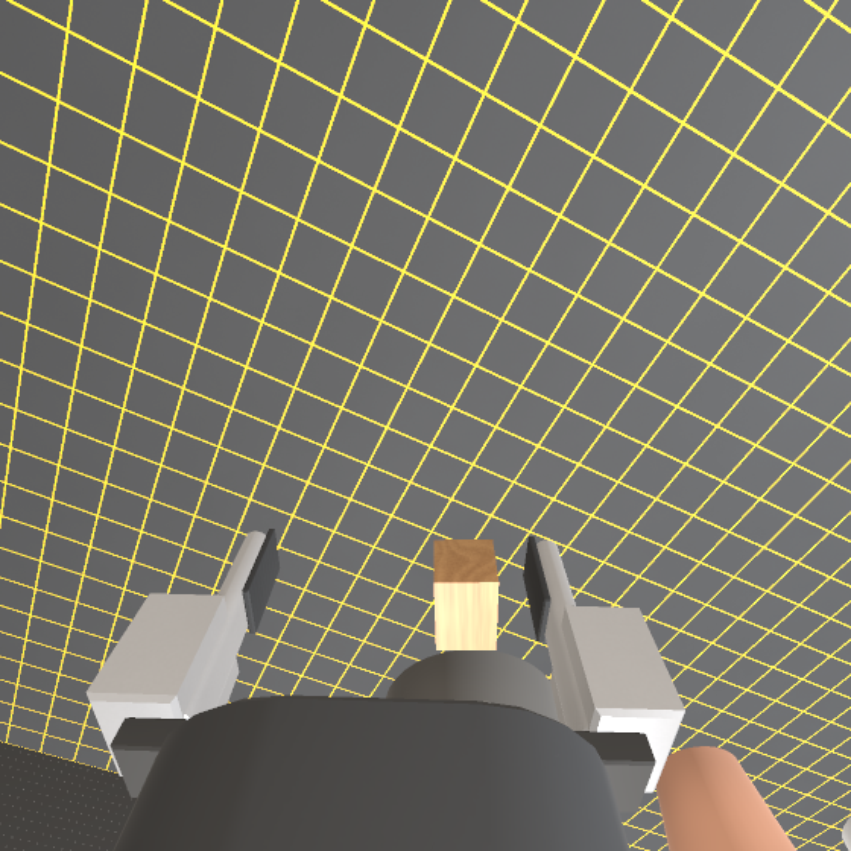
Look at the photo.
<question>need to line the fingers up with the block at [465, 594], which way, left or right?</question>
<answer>right</answer>
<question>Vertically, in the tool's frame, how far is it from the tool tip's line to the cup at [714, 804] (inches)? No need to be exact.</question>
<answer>down by 9 inches</answer>
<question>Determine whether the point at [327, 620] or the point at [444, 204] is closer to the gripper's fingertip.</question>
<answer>the point at [444, 204]</answer>
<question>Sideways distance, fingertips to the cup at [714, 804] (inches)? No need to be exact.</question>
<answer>right by 7 inches</answer>
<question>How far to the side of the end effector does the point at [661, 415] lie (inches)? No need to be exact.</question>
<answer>right by 4 inches</answer>
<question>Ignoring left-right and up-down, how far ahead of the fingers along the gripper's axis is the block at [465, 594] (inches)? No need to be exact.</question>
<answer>approx. 2 inches</answer>
